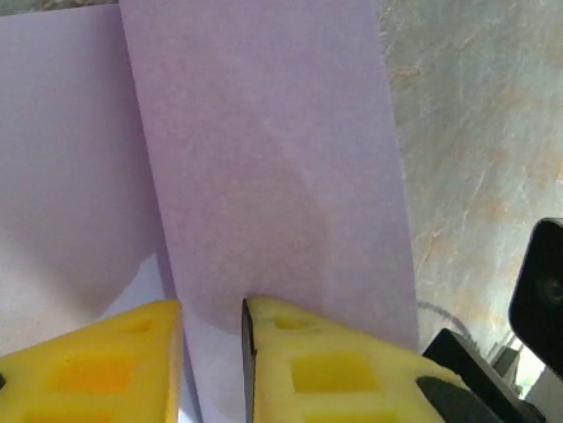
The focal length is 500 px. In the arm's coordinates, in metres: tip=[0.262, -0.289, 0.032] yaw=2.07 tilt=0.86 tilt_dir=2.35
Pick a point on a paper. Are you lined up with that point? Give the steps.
Paper: pixel (257, 51)
Where the gripper would land if it went straight down: (201, 318)
Error right in the image ≈ 0.003 m
Error up in the image ≈ 0.051 m
Image right, in the arm's axes = (cos(yaw), sin(yaw)) = (cos(2.07), sin(2.07)) = (-0.479, 0.878)
Image up, in the arm's axes = (-sin(yaw), cos(yaw)) = (-0.878, -0.479)
Move = error right × image right + error up × image up = 0.003 × (-0.479, 0.878) + 0.051 × (-0.878, -0.479) = (-0.046, -0.022) m
Target = tip + move = (0.262, -0.289) + (-0.046, -0.022) = (0.216, -0.311) m
Distance to move = √((-0.046)² + (-0.022)²) = 0.051 m
Lined up (within 0.02 m)? 0.051 ≥ 0.02, so no
